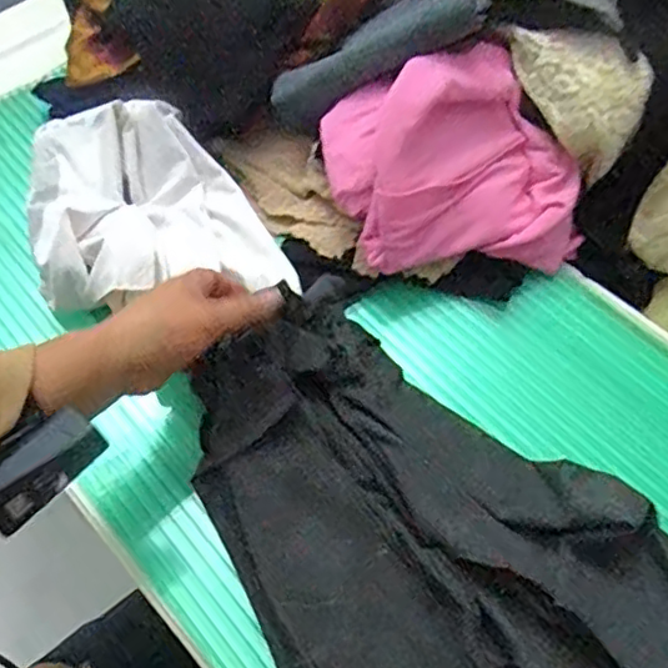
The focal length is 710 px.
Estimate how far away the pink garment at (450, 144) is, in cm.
57.0
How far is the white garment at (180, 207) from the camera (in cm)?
60.2
